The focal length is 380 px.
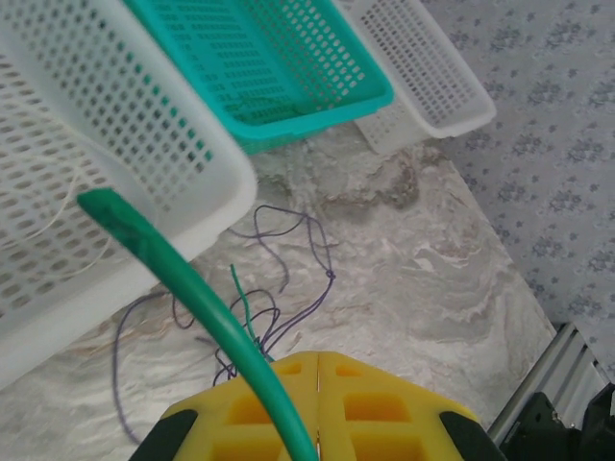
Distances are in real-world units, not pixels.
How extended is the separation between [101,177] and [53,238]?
0.065 meters

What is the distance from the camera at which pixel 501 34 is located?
642mm

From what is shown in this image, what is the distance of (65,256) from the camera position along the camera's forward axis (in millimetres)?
272

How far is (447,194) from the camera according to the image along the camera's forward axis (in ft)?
2.040

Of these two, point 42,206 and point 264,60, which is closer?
point 42,206

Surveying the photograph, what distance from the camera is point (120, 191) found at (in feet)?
1.036

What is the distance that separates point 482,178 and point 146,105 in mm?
628

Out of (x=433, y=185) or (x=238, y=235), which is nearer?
(x=238, y=235)

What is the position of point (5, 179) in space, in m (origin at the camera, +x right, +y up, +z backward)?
(-0.224, 0.038, -0.272)

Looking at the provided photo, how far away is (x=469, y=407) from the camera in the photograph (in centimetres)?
43.5

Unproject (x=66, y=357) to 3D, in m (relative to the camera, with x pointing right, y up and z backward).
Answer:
(-0.166, -0.086, -0.252)

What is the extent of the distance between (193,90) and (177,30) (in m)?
0.225

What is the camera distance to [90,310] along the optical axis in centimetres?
17.9

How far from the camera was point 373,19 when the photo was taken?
2.259 feet

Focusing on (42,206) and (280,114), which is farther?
(280,114)

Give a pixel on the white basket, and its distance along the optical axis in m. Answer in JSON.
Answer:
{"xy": [144, 134], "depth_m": 0.297}

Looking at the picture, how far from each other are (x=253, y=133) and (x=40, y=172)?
0.166 meters

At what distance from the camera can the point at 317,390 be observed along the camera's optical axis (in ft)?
0.231

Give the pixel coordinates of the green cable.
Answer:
(178, 274)
